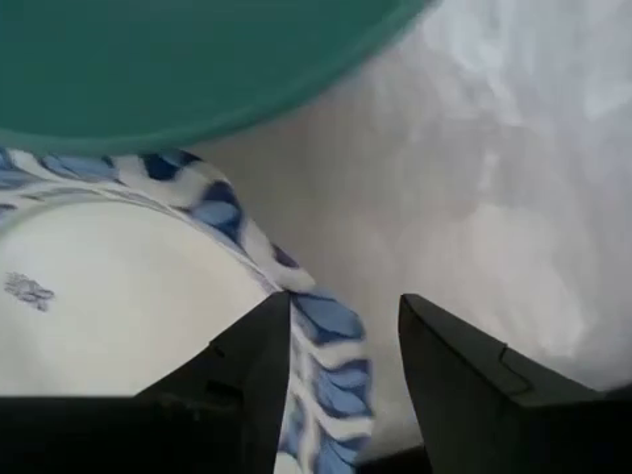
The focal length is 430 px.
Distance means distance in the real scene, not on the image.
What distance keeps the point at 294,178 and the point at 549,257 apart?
10.8 centimetres

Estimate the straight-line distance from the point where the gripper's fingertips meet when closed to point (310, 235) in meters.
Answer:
0.068

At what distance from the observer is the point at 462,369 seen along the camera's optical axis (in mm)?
69

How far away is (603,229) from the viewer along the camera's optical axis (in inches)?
6.66

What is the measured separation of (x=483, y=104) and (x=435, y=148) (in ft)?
0.074

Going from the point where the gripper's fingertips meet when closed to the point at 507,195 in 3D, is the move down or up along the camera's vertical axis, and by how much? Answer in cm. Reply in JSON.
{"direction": "up", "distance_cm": 3.5}

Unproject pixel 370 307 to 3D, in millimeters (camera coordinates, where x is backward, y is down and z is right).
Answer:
(-183, 30, 23)

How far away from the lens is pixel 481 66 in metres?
0.152

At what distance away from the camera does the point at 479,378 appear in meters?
0.064

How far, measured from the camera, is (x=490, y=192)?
0.545 ft

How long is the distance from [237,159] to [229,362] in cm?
11.1

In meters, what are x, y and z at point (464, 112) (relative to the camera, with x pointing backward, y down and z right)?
(-0.157, -0.046, 0.054)

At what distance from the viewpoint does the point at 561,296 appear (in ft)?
0.586

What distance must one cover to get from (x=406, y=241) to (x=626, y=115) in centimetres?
9.0

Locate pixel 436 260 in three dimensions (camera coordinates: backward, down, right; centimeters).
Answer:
(-17.6, 1.0, 4.9)

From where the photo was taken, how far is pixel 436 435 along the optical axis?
0.265ft

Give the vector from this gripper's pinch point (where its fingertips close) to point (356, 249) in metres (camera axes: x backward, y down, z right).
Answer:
(-0.066, -0.013, 0.009)

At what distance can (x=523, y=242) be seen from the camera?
6.77 inches

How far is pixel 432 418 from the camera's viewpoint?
82 millimetres

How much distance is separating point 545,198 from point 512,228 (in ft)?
0.054

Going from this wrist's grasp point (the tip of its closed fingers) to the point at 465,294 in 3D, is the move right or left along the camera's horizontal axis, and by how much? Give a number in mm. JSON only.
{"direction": "right", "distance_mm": 56}

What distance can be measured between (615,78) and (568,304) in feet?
0.292
